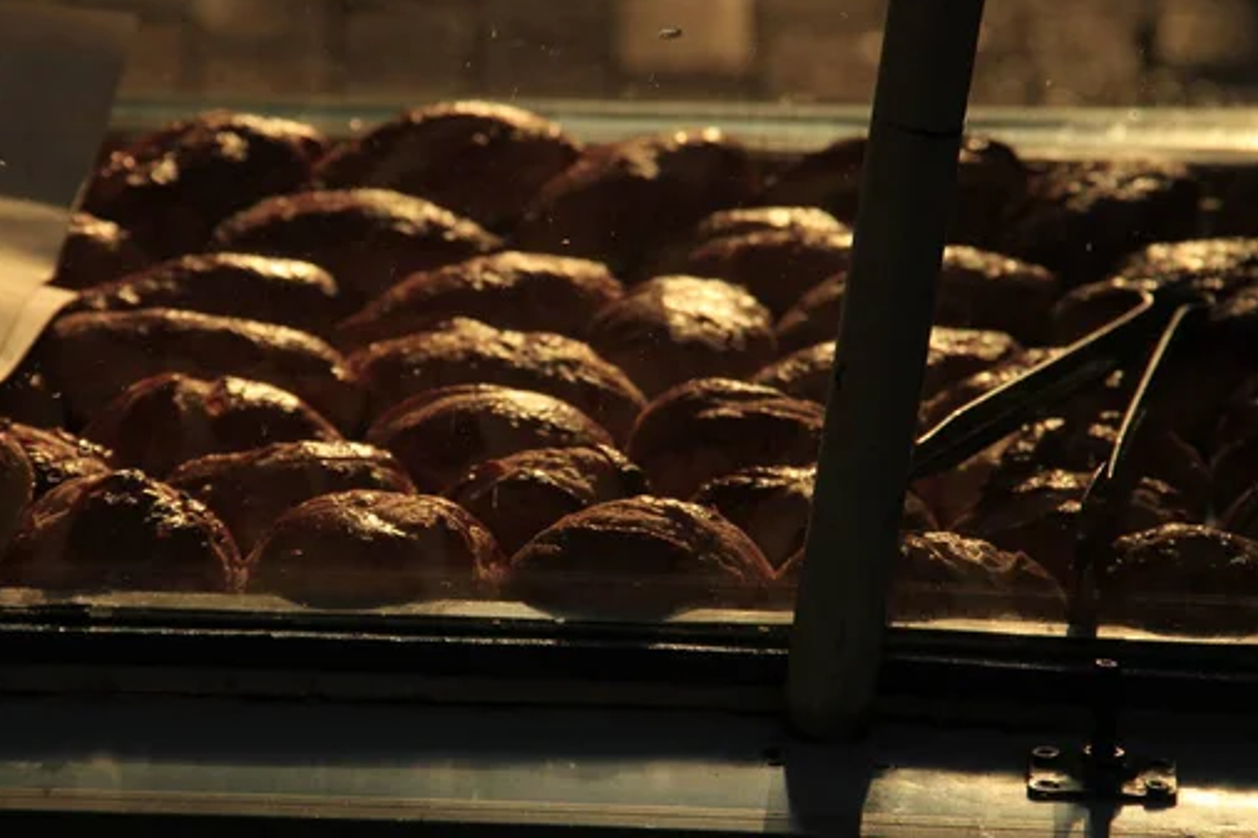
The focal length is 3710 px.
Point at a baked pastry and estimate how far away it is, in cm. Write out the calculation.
Pixel: (185, 351)
Edge pixels: (38, 349), (344, 366)
Size in pixels = sqrt((344 - 38)**2 + (366 - 349)**2) = 306 px
Real size ~ 12.0 cm
Depth = focal length * real size / size in pixels = 3710 * 12.0 / 306 = 145.5 cm
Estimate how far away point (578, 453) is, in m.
1.35
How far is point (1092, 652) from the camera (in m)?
1.24
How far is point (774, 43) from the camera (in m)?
1.73
